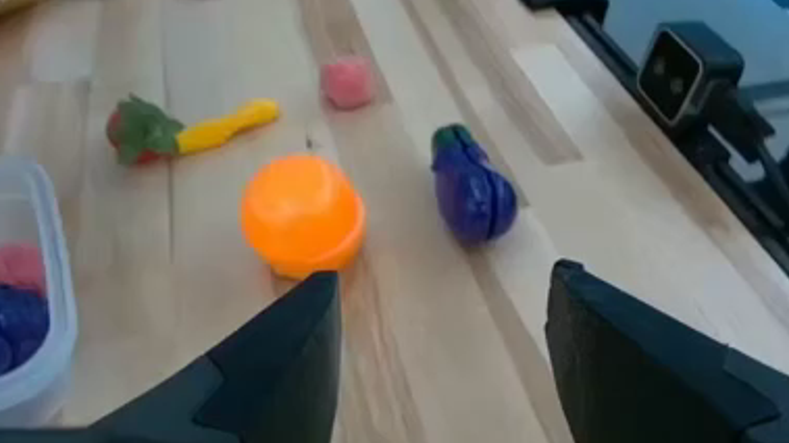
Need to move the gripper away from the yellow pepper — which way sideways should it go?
right

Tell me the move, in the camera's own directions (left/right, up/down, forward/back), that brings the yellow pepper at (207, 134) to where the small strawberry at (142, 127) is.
left: 2.8 cm / up: 0.2 cm / back: 2.0 cm

